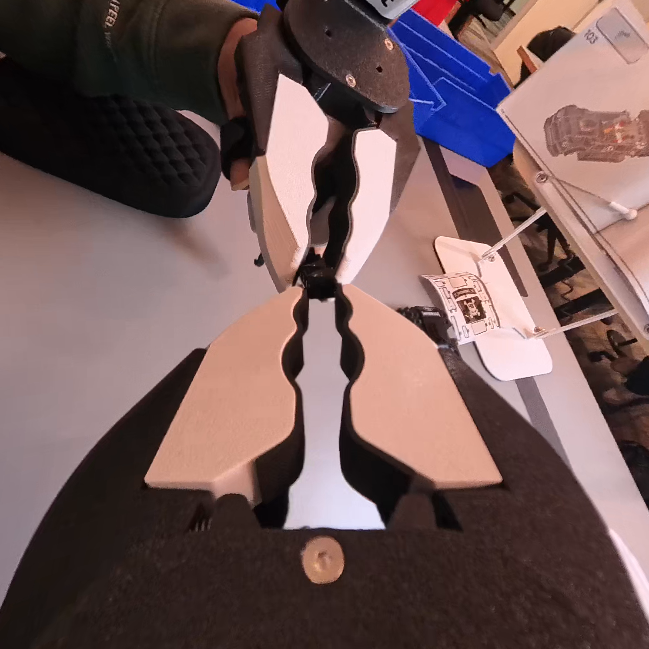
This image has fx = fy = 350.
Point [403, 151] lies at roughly 179 millimetres from the camera.
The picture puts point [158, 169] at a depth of 303 millimetres.
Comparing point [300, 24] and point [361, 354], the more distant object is point [300, 24].
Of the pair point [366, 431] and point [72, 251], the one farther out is point [72, 251].
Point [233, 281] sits 317 millimetres from the camera.
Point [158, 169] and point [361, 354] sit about 298 millimetres from each other.
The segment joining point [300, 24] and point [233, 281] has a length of 204 millimetres.
